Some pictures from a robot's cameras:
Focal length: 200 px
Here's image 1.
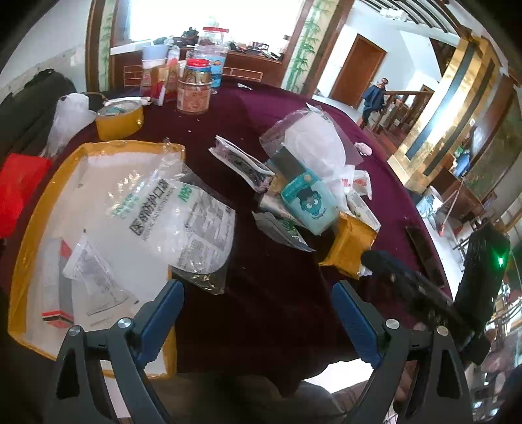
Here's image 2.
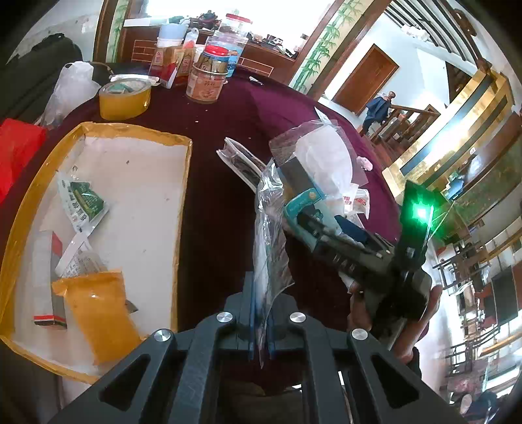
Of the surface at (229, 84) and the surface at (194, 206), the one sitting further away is the surface at (229, 84).
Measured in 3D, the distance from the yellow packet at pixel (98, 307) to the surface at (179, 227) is 12.2 cm.
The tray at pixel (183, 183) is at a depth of 23.8 cm.
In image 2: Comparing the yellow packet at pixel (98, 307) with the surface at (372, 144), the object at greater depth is the surface at (372, 144).
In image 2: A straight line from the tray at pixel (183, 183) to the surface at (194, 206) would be 3.3 cm long.
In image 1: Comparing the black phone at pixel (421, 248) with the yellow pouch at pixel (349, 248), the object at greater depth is the black phone.
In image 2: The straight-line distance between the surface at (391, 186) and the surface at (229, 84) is 218.2 cm.
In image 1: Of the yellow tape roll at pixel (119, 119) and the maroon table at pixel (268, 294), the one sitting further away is the yellow tape roll.
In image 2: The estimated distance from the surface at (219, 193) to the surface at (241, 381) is 23.6 cm.
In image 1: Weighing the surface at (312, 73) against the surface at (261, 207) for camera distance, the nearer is the surface at (261, 207).
